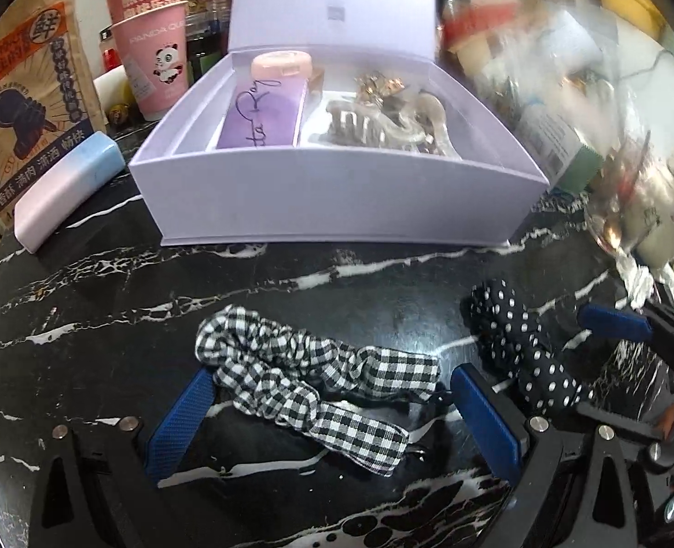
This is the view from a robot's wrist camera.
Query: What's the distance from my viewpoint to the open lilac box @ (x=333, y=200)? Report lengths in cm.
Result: The camera is 13.1cm from the open lilac box @ (x=333, y=200).
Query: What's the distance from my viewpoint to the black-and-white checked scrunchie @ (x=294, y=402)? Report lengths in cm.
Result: The camera is 9.8cm from the black-and-white checked scrunchie @ (x=294, y=402).
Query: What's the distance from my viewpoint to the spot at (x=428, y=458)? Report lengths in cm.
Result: The camera is 9.9cm from the spot at (x=428, y=458).
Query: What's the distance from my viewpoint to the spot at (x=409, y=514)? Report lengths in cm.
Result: The camera is 8.4cm from the spot at (x=409, y=514).
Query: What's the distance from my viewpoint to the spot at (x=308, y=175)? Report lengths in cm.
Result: The camera is 11.8cm from the spot at (x=308, y=175).
